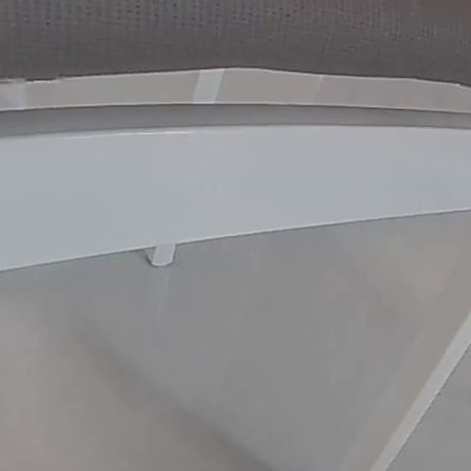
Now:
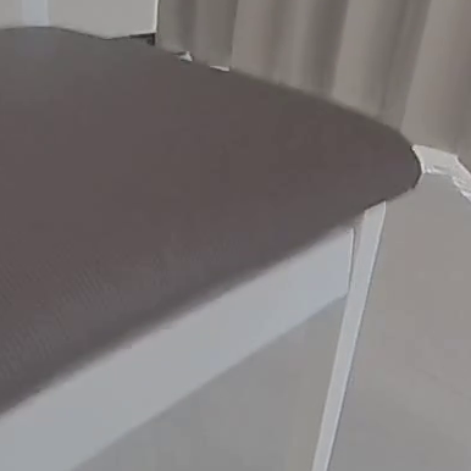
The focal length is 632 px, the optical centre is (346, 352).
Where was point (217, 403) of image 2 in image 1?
[321, 321]
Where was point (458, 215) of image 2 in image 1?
out of view
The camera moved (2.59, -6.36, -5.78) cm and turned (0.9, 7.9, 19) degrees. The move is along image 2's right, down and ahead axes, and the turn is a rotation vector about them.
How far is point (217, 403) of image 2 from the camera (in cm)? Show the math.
In image 1: (321, 321)
Lens distortion: small
Without the rotation = (321, 321) rotated by (-0.9, -7.9, -19) degrees = (227, 355)
Disparity in y = 355 - 403 = -48 px
Pixels from centre = 355 - 352 = 3 px
Depth = (focal length · move down - pixels from centre · move ahead) / disparity = (632 · (-6.36) - 3 · (-5.78)) / (-48) = (-4019.52 - (-17.34)) / (-48) = -4002.18 / (-48) = 83.4 cm
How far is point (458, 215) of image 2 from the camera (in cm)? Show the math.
In image 1: out of view, so can't triangulate
Depth ≈ 143.3 cm
